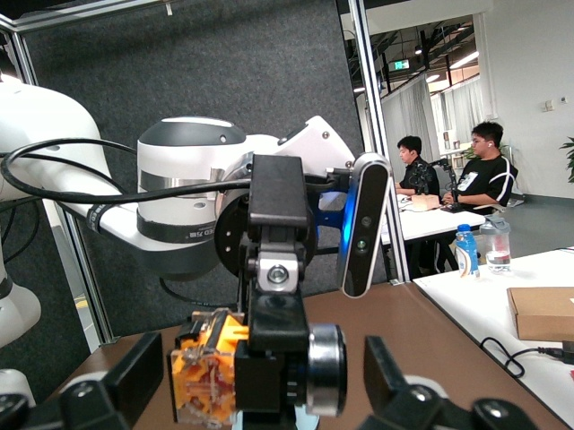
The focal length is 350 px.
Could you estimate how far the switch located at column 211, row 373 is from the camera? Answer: Looking through the camera, the switch located at column 211, row 373 is about 5.9 inches away.
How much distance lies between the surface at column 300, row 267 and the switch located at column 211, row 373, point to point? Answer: The segment joining the surface at column 300, row 267 and the switch located at column 211, row 373 has a length of 2.6 inches.
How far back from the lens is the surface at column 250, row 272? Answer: The estimated depth of the surface at column 250, row 272 from the camera is 7.1 inches.
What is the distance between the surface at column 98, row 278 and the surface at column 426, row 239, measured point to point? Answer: The vector from the surface at column 98, row 278 to the surface at column 426, row 239 has a length of 66.7 inches.
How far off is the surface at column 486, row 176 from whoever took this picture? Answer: The surface at column 486, row 176 sits 115.1 inches from the camera.
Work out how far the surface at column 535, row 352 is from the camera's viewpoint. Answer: From the lens, the surface at column 535, row 352 is about 30.6 inches away.
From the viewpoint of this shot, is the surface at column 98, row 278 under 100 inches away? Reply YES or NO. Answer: YES
